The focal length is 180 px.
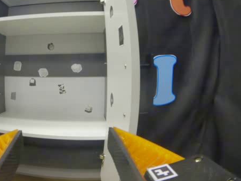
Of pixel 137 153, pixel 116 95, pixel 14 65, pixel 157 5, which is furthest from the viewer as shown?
pixel 157 5

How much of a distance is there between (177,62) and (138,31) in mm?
308

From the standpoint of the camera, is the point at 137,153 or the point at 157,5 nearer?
the point at 137,153

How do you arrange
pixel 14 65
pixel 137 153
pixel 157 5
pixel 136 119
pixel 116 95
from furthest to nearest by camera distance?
pixel 157 5 > pixel 14 65 > pixel 116 95 > pixel 136 119 > pixel 137 153

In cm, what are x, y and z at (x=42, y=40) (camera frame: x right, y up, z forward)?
(-36.4, 26.7, 71.2)

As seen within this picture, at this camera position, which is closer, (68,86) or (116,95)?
(116,95)

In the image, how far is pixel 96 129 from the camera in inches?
25.83

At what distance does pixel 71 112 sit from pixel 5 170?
739mm

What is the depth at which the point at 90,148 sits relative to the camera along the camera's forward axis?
93.6 cm

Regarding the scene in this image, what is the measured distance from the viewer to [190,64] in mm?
994

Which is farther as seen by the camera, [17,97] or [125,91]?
[17,97]

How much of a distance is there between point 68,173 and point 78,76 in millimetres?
525

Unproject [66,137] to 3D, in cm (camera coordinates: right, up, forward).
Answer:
(-17.5, -19.3, 56.4)

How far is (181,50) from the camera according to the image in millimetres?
965

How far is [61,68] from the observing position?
0.758 m

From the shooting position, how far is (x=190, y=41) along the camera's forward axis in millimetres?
966

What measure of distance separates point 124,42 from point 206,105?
99.8cm

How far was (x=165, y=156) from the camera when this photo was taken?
0.365ft

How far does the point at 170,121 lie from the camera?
1.047m

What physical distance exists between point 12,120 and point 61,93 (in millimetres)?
272

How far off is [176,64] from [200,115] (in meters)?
0.437

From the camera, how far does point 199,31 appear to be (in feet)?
3.167

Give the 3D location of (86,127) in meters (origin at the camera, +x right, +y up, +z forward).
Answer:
(-0.127, -0.172, 0.668)
